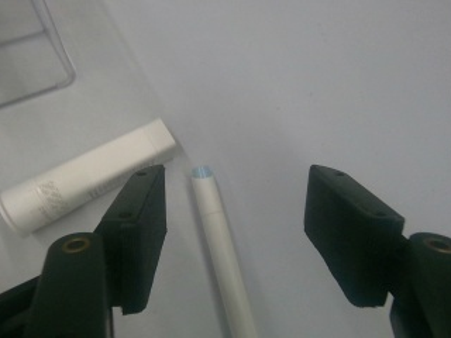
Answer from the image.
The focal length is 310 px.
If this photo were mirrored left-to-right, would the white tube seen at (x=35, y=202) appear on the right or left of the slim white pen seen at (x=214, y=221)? right
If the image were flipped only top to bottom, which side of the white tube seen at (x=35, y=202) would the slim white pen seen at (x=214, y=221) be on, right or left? right
